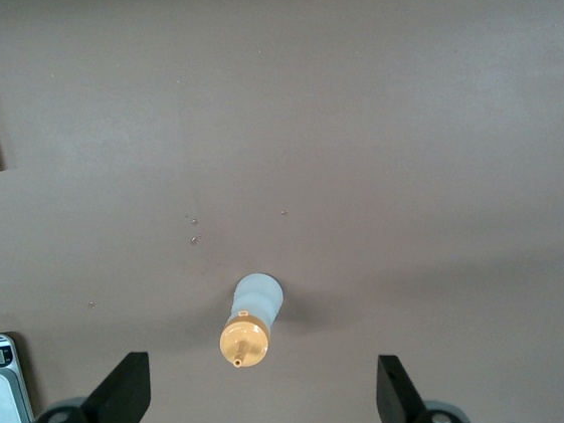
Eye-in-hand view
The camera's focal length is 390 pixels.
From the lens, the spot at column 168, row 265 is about 22.7 inches away.
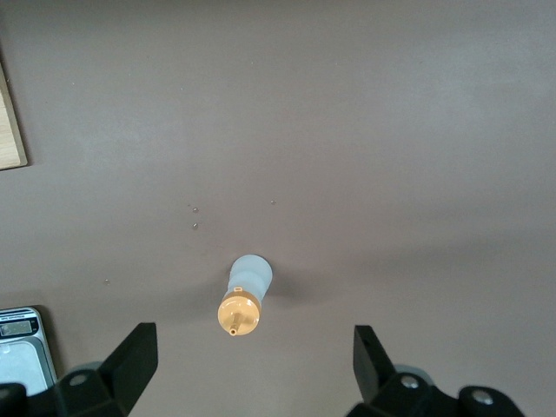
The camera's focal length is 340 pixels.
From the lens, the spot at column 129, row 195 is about 22.2 inches away.
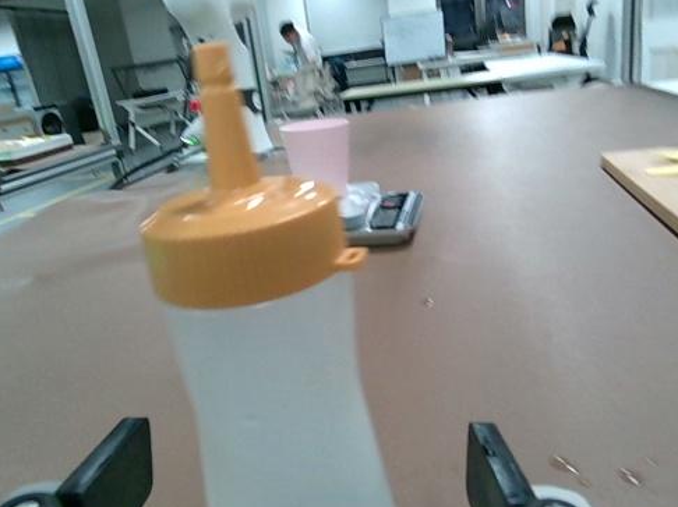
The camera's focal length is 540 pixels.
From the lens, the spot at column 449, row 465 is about 10.2 inches away.
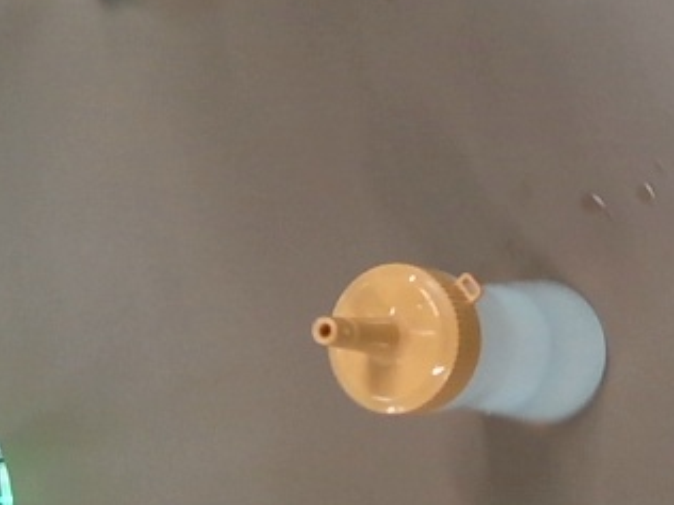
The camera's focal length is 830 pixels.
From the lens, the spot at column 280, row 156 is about 21.0 inches away.
